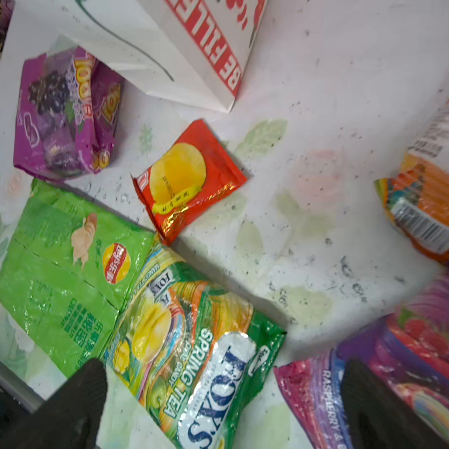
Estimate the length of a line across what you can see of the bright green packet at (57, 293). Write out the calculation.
True size ≈ 17.4 cm
Edge pixels: (36, 343), (96, 205)
Size in pixels = √((96 − 36)² + (343 − 205)²) = 150 px
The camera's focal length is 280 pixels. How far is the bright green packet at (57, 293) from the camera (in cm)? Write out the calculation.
Distance = focal length × true size / size in pixels = 280 × 17.4 / 150 = 32.5 cm
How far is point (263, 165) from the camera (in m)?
0.249
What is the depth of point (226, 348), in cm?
20.9
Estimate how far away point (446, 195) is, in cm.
15.7
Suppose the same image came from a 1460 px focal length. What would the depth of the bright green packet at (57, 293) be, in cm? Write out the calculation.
Distance = focal length × true size / size in pixels = 1460 × 17.4 / 150 = 169.4 cm
